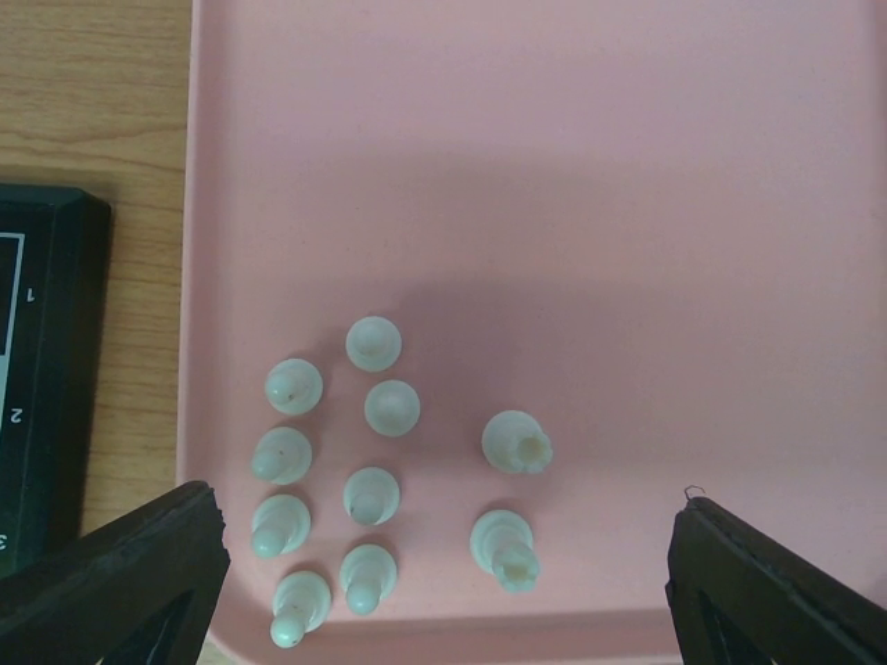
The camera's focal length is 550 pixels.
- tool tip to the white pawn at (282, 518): 7 cm.
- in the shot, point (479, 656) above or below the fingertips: Below.
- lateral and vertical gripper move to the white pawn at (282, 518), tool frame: Left 5 cm and down 4 cm.
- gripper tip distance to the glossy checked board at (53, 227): 13 cm.
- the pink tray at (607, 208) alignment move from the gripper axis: Right 5 cm and up 3 cm.
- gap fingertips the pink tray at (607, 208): 11 cm.
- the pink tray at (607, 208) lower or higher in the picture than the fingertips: Higher.
